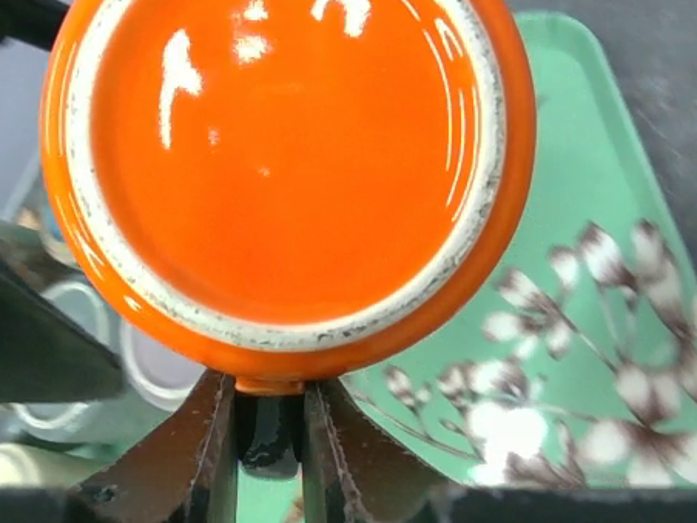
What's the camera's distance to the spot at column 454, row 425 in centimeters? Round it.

34 cm.

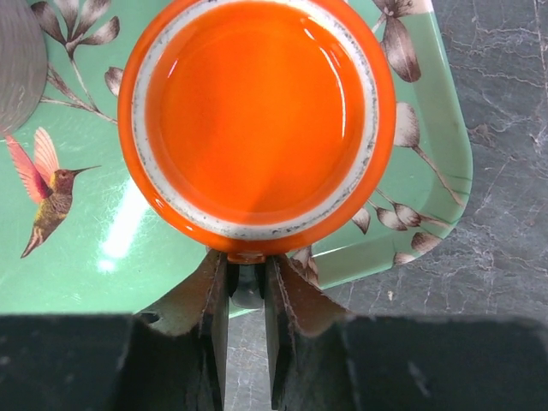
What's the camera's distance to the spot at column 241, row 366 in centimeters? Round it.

21 cm.

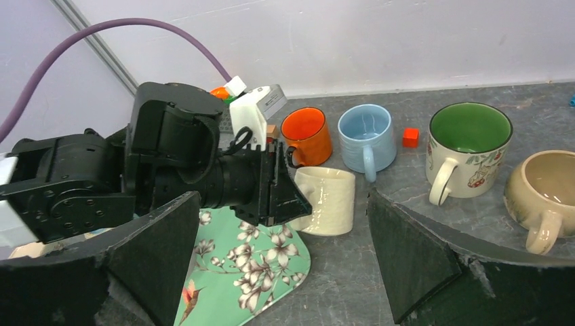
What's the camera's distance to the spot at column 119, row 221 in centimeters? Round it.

24 cm.

